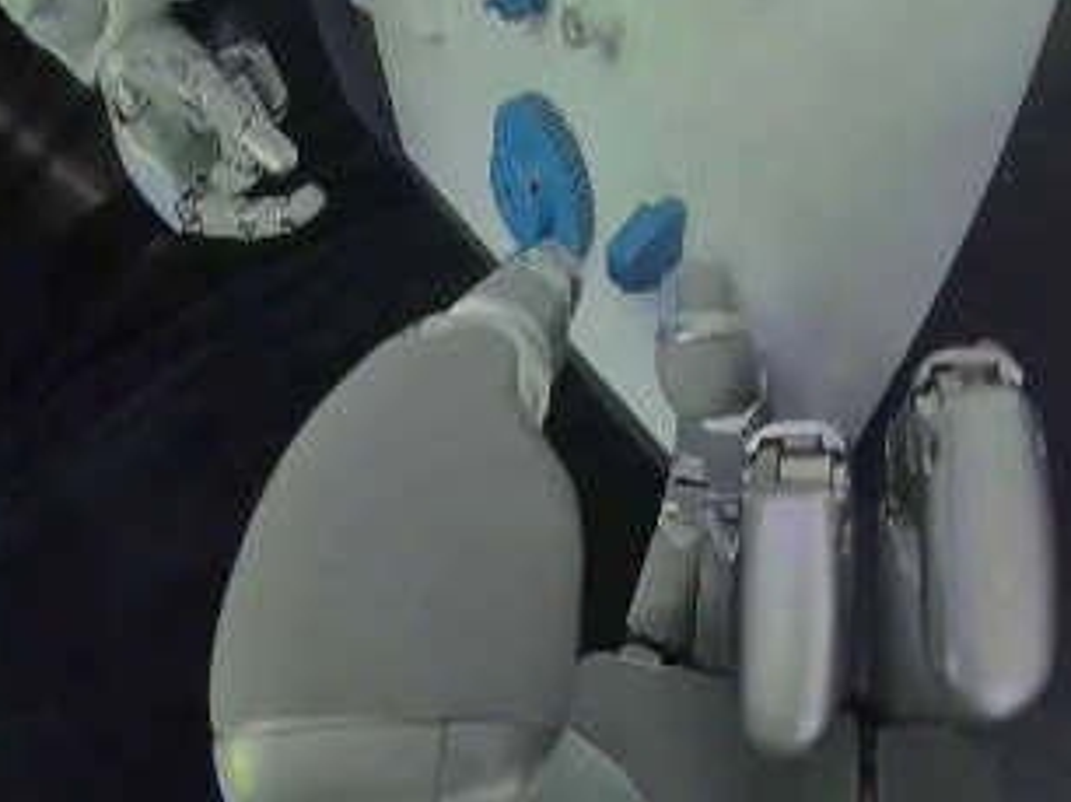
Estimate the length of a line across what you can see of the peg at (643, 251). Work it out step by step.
Actual size ≈ 3.2 cm
Edge pixels: (614, 281), (683, 212)
Apparent size = √((683 − 614)² + (281 − 212)²) = 98 px
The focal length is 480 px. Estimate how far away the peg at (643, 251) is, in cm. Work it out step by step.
Distance = focal length × actual size / apparent size = 480 × 3.2 / 98 = 15.7 cm
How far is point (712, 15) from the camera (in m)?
0.112
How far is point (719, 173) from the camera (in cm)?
14.2
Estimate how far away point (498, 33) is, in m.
0.197
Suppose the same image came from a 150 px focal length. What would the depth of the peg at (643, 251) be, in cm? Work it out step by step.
Distance = focal length × actual size / apparent size = 150 × 3.2 / 98 = 4.9 cm
